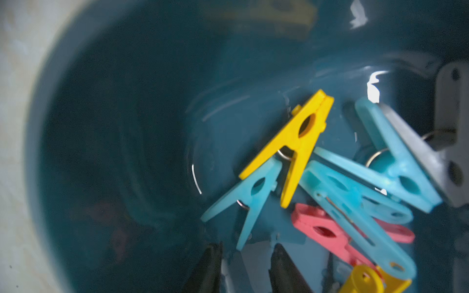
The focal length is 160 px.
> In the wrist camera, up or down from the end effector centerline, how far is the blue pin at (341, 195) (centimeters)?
up: 3.7
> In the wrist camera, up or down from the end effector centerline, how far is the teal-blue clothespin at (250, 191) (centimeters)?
up: 3.1
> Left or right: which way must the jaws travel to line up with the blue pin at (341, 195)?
right
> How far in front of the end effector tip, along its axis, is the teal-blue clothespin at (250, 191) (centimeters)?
0.8
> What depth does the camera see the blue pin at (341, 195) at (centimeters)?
7.7
